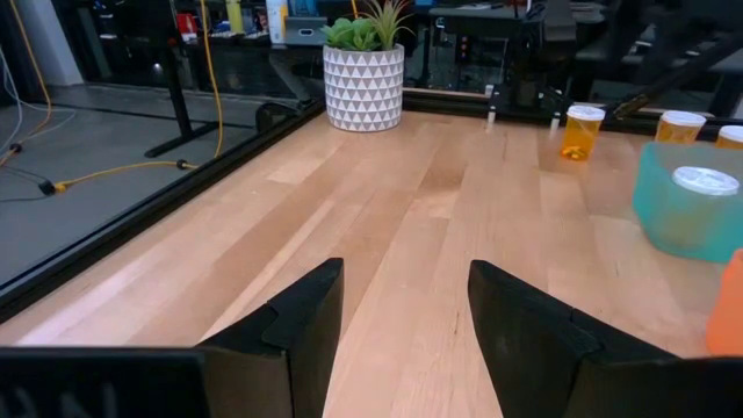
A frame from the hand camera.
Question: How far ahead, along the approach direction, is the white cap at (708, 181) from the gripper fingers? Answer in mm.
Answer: Estimated 214 millimeters.

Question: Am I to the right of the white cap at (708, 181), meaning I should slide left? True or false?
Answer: false

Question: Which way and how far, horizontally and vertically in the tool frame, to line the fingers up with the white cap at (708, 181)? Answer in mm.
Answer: Shift 276 millimeters to the right and 28 millimeters down.

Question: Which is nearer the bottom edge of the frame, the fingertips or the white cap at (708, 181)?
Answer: The fingertips are nearer the bottom of the frame than the white cap at (708, 181).

